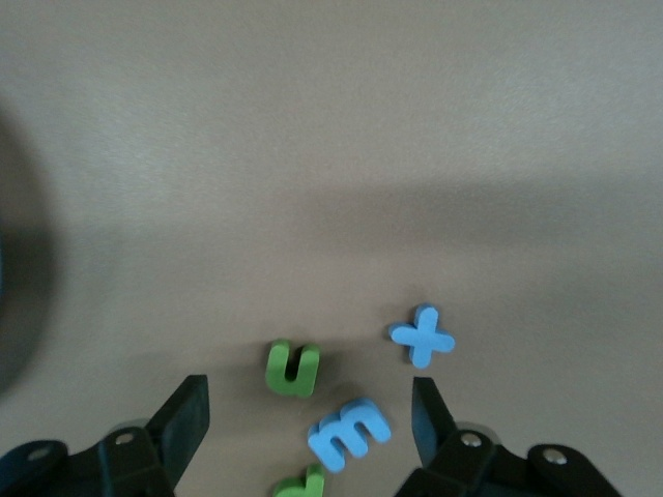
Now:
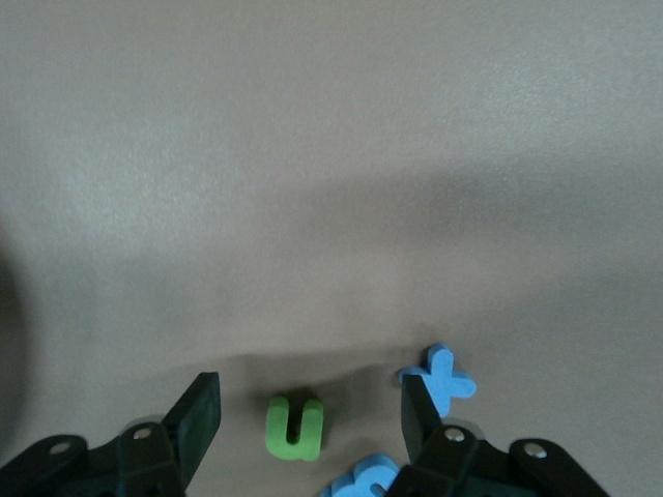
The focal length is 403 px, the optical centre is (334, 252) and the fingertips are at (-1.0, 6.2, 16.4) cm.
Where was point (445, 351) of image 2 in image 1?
[432, 309]
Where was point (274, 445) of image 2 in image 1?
[272, 382]
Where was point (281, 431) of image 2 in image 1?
[281, 369]
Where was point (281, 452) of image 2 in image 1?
[278, 388]
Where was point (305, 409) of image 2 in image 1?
[303, 351]
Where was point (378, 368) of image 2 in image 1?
[371, 322]
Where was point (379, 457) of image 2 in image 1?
[365, 399]
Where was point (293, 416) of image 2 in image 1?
[292, 357]
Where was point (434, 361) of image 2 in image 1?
[421, 318]
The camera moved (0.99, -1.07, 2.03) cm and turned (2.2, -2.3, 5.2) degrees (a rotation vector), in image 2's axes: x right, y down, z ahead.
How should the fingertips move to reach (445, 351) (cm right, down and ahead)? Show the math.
In image 1: (432, 309)
Lens distortion: small
Without the rotation = (432, 309) rotated by (-2.2, 2.3, -5.2) degrees = (455, 316)
Shift in y = 316 - 351 = -35 px
Pixels from centre = 316 - 252 = 64 px
Depth = (focal length * move down - pixels from centre * move ahead) / shift = (403 * (-1.07) - 64 * 2.03) / (-35) = (-431.21 - 129.92) / (-35) = -561.13 / (-35) = 16.0 cm
Right of the camera = (x - centre x) * depth / focal length = (445 - 334) * 16.0 / 403 = 4.4 cm
Down from the camera = (y - centre y) * depth / focal length = (351 - 252) * 16.0 / 403 = 3.9 cm
Offset = (right, down, depth) - fingertips = (4.4, 3.9, 16.0) - (-1.0, 6.2, 16.4) = (5.4, -2.3, -0.4) cm
Between the fingers? no
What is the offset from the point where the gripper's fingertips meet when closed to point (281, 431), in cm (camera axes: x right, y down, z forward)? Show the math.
In image 1: (281, 369)
Lens distortion: small
Without the rotation = (281, 369) rotated by (-2.2, 2.3, -5.2) degrees = (308, 389)
Shift in y = 389 - 431 = -42 px
Pixels from centre = 389 - 252 = 137 px
Depth = (focal length * move down - pixels from centre * move ahead) / shift = (403 * (-1.07) - 137 * 2.03) / (-42) = (-431.21 - 278.11) / (-42) = -709.32 / (-42) = 16.9 cm
Right of the camera = (x - centre x) * depth / focal length = (281 - 334) * 16.9 / 403 = -2.2 cm
Down from the camera = (y - centre y) * depth / focal length = (431 - 252) * 16.9 / 403 = 7.5 cm
Offset = (right, down, depth) - fingertips = (-2.2, 7.5, 16.9) - (-1.0, 6.2, 16.4) = (-1.2, 1.3, 0.5) cm
Between the fingers? maybe
